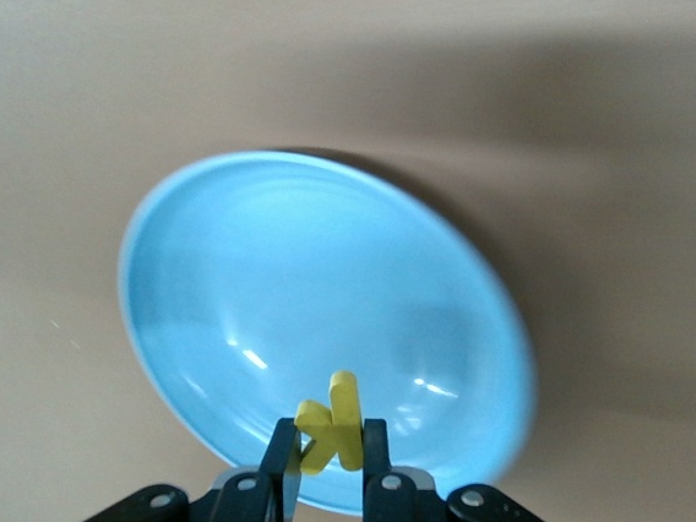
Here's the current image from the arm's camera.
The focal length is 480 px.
The camera sees the point at <283, 325> at a depth of 236 mm.
Looking through the camera, the point at <284, 392> is about 255 mm away.
In this image, the depth of the blue plate at pixel <321, 299> is roughly 221 mm.
Between the point at <173, 152> and the point at <88, 336>, the one that comes first in depth is the point at <173, 152>.
The point at <494, 389> is at a depth of 197 mm.
